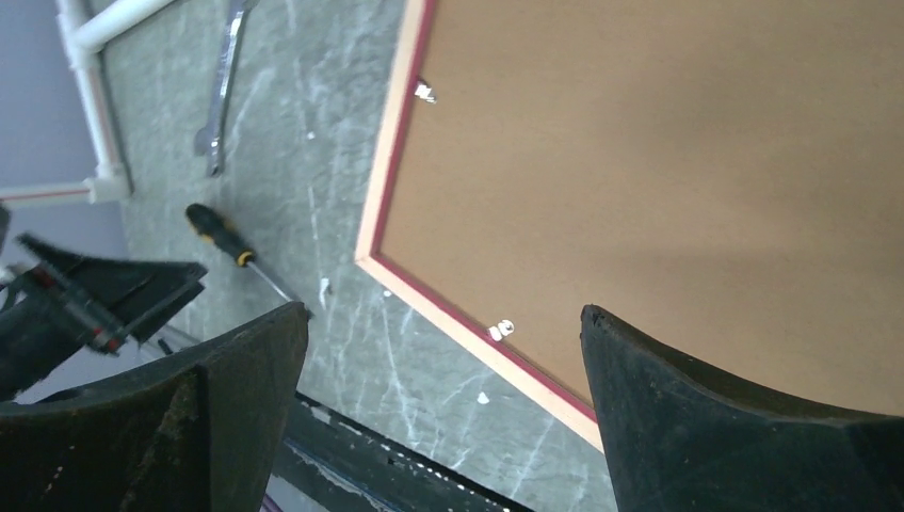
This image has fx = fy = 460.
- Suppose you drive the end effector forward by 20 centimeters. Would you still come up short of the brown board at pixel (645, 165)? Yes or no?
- No
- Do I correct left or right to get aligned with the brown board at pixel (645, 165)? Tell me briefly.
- right
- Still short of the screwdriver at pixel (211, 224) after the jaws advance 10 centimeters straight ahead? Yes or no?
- Yes
